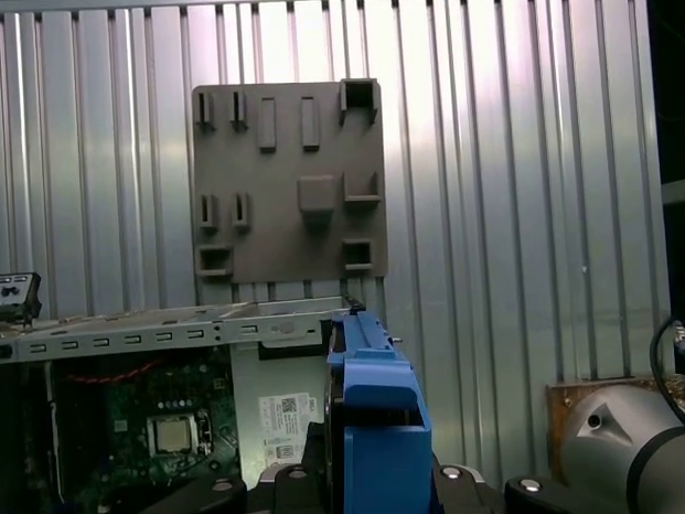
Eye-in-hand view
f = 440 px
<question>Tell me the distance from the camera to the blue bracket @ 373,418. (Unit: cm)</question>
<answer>Roughly 10.9cm.</answer>
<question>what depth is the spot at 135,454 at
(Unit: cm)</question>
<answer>Roughly 44.7cm.</answer>
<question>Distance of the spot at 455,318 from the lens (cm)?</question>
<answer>Roughly 48.8cm.</answer>
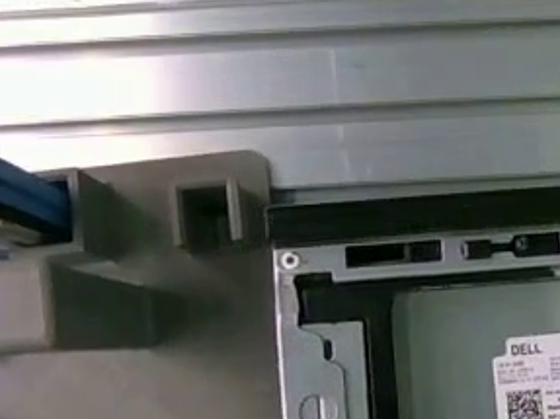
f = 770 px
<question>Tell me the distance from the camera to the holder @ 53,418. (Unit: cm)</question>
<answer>Roughly 37.6cm.</answer>
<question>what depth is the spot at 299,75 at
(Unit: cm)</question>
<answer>Roughly 39.9cm.</answer>
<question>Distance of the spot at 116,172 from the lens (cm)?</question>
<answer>Roughly 39.4cm.</answer>
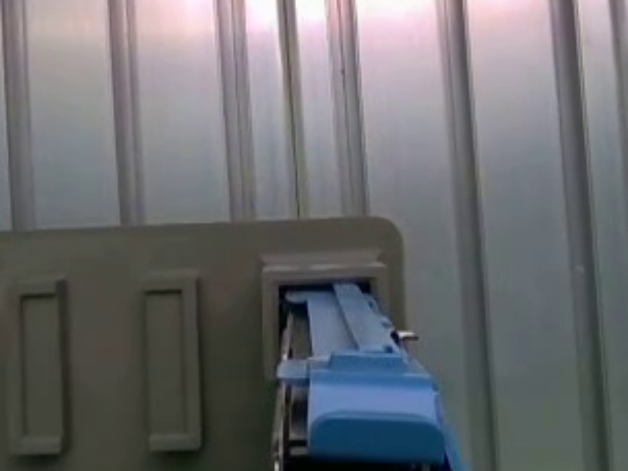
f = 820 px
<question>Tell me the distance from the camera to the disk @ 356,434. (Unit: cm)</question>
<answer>Roughly 10.9cm.</answer>
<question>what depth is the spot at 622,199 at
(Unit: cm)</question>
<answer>Roughly 29.2cm.</answer>
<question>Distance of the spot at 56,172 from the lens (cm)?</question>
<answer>Roughly 28.9cm.</answer>
